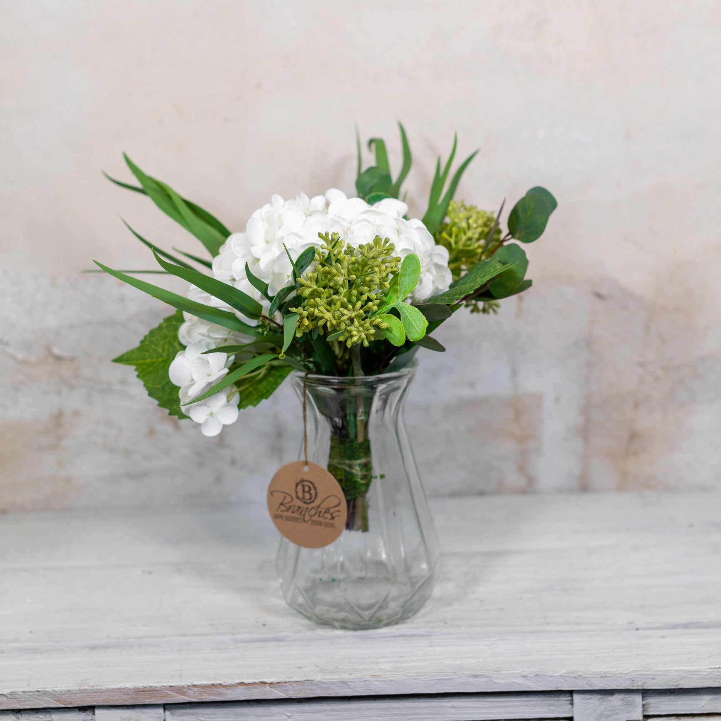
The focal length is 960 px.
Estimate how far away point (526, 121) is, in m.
0.785
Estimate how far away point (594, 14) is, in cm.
76.7
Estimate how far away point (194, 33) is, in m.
0.770
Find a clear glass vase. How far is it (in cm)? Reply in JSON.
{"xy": [376, 507], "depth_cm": 65.5}
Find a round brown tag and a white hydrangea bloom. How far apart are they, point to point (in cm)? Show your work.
Round brown tag: at (307, 504), depth: about 63.2 cm
White hydrangea bloom: at (277, 270), depth: about 56.7 cm
Offset across the image: about 14.9 cm
Depth offset = 63.2 - 56.7 = 6.5 cm
Total distance = sqrt(offset across the image^2 + depth offset^2) = sqrt(14.9^2 + 6.5^2) = 16.3 cm
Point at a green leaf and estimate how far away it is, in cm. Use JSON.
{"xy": [185, 304], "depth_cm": 56.8}
